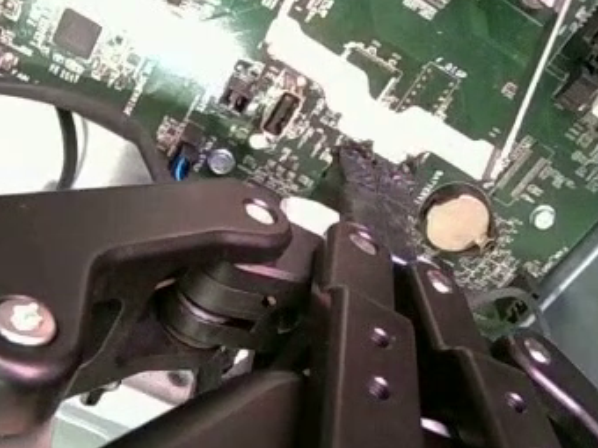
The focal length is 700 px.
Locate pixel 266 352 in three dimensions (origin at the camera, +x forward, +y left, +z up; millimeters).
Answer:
(114, 5, -21)

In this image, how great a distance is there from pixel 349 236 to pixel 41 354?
6.7 centimetres

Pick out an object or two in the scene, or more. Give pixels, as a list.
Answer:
- cpu cover (375, 93)

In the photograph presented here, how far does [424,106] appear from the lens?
0.201m

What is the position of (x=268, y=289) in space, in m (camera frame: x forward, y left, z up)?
(0.112, 0.005, -0.010)

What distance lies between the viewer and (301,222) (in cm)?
13.6

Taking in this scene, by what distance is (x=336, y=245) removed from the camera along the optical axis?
0.123m

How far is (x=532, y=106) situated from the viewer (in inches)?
7.90

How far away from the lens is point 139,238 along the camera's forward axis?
9.3cm

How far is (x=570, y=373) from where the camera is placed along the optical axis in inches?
4.62

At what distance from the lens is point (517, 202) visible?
0.711ft

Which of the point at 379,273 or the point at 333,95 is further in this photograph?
the point at 333,95

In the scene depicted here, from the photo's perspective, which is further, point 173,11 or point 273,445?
point 173,11

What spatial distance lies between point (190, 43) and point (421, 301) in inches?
4.35

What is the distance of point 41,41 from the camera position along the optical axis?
0.638 ft

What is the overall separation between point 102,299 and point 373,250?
0.052m

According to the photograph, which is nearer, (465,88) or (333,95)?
(333,95)

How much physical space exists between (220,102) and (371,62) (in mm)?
44
